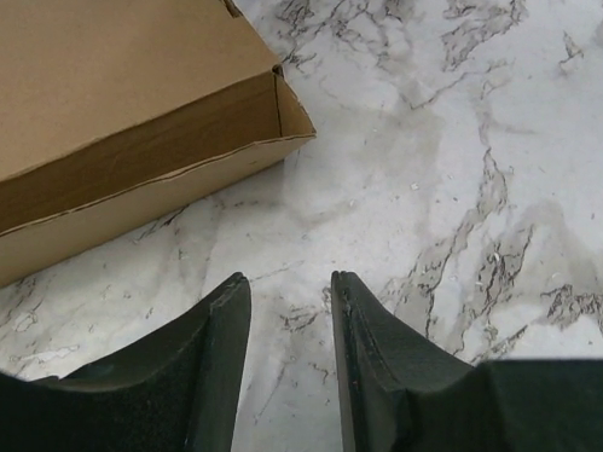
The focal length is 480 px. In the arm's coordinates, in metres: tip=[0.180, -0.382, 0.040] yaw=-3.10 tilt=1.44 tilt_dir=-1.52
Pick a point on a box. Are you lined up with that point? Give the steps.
Box: pixel (100, 97)
Spot straight below the gripper: (295, 317)
Gap right in the picture ≈ -0.065 m
Gap up in the picture ≈ 0.058 m
Picture right, in the arm's axes = (cos(yaw), sin(yaw)) = (cos(-3.10), sin(-3.10)) = (-0.999, -0.042)
Picture up, in the arm's axes = (-sin(yaw), cos(yaw)) = (0.042, -0.999)
Move = gap right × picture right + gap up × picture up = -0.065 × (-0.999, -0.042) + 0.058 × (0.042, -0.999) = (0.067, -0.055) m
Target = tip + move = (0.180, -0.382) + (0.067, -0.055) = (0.247, -0.437) m
Length of the move = √(0.067² + (-0.055)²) = 0.087 m
Lined up (within 0.02 m)? 0.087 ≥ 0.02, so no
